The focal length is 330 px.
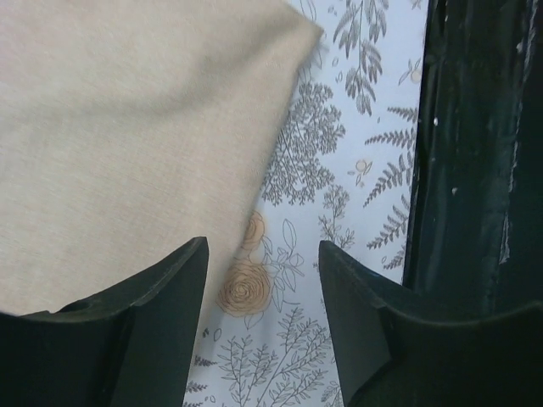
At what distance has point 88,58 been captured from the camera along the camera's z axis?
0.674ft

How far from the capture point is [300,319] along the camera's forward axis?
0.755ft

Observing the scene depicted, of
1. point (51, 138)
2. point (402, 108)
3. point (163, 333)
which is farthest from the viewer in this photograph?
point (402, 108)

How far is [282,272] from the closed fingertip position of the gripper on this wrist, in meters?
0.083

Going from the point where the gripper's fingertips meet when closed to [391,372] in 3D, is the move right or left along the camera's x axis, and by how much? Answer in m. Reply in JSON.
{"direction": "right", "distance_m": 0.026}

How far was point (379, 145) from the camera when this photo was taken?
0.748 ft

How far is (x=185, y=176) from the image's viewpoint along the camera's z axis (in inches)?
8.52

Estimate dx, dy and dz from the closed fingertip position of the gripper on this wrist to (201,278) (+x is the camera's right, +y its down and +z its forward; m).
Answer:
(-0.025, 0.012, -0.009)

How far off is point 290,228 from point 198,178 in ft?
0.228

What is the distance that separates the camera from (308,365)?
233 mm

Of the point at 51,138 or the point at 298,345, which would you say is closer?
the point at 51,138

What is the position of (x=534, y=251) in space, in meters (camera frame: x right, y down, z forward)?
(0.200, 0.033, 0.244)

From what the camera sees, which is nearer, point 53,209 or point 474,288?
point 53,209

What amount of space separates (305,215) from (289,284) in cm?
4.8

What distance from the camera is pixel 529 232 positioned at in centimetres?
24.3

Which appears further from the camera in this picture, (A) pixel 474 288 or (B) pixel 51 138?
(A) pixel 474 288

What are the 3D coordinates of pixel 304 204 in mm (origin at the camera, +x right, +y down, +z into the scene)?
(27, -1, 226)

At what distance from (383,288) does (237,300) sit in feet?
0.498

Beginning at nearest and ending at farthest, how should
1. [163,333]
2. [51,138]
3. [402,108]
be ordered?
[163,333] → [51,138] → [402,108]

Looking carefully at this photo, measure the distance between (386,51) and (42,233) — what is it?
256 mm

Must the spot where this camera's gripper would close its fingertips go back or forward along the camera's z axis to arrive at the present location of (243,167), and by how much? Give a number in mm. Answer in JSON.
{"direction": "forward", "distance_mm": 70}

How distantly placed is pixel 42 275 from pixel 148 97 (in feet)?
0.437

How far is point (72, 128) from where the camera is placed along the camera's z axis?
8.18 inches

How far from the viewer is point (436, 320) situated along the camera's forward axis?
61 millimetres

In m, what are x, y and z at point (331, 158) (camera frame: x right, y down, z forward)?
(0.045, -0.033, 0.225)

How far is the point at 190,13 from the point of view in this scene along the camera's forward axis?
0.202m

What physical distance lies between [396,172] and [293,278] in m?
0.102
